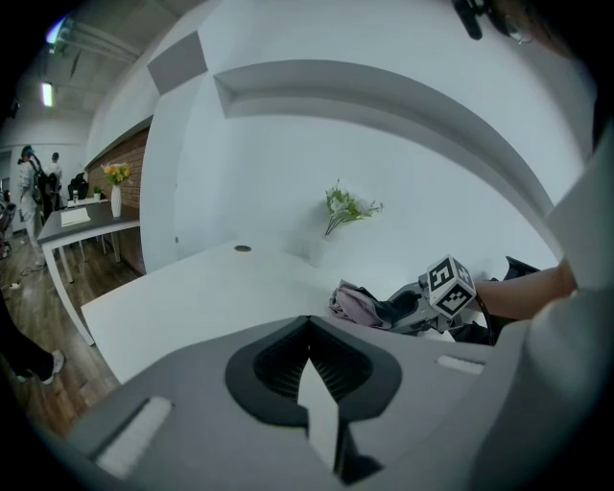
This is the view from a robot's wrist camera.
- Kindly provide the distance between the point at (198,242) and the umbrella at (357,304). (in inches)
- The vector from the point at (198,242) to the umbrella at (357,304) has a length of 28.4 inches.
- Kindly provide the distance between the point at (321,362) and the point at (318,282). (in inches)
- The vector from the point at (321,362) to the point at (318,282) has a length of 13.8 inches.
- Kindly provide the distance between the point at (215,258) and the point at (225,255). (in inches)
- The vector from the point at (215,258) to the point at (225,255) has a length of 1.7 inches.
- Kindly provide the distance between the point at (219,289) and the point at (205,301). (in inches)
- The vector from the point at (219,289) to the point at (205,301) has a length of 2.0 inches.
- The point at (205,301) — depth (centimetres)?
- The point at (205,301) appears at a camera distance of 24.9 centimetres.
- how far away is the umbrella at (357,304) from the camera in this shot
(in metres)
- The umbrella at (357,304) is at a depth of 0.266 metres.
